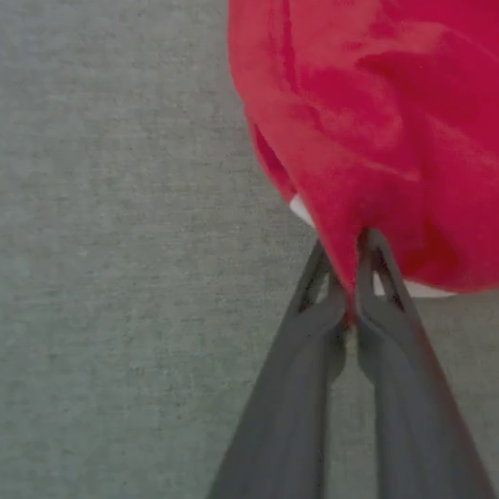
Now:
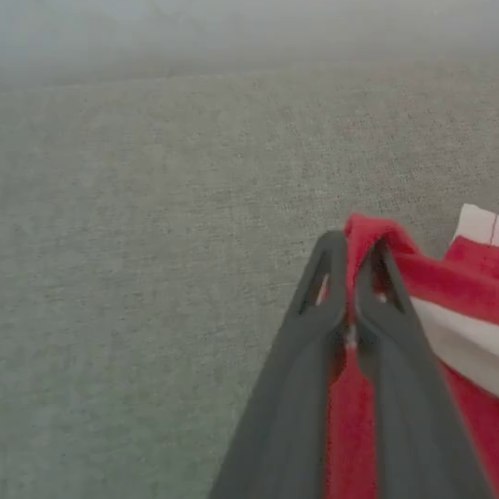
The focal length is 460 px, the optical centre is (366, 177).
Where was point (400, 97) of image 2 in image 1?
out of view
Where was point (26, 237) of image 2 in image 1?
out of view
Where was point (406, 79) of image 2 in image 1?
out of view
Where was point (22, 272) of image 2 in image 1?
out of view
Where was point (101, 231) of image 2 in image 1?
out of view
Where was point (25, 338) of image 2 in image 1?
out of view
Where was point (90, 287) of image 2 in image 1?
out of view
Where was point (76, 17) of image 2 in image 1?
out of view
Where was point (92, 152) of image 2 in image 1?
out of view
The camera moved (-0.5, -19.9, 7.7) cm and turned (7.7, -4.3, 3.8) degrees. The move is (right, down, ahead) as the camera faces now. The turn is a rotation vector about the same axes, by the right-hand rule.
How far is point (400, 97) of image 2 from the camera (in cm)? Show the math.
In image 1: out of view, so can't triangulate
Depth by eye ~ 22.8 cm
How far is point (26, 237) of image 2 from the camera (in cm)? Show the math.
In image 1: out of view, so can't triangulate
Depth by eye ~ 17.0 cm
